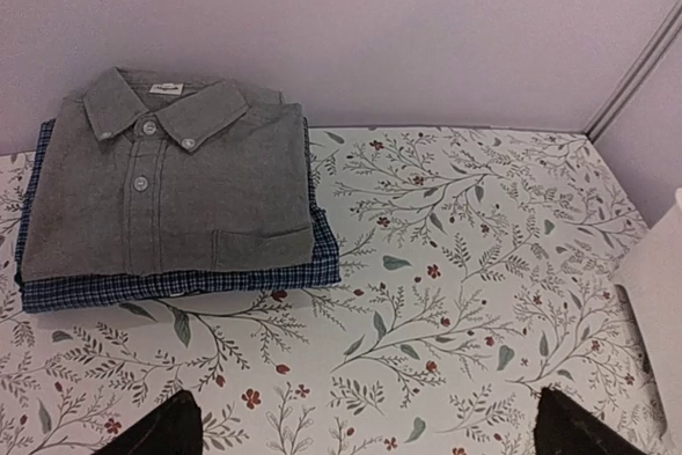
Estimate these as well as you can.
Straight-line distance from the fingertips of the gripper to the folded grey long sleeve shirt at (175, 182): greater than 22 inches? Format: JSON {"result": false}
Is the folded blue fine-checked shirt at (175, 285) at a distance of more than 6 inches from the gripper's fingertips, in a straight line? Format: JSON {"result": true}
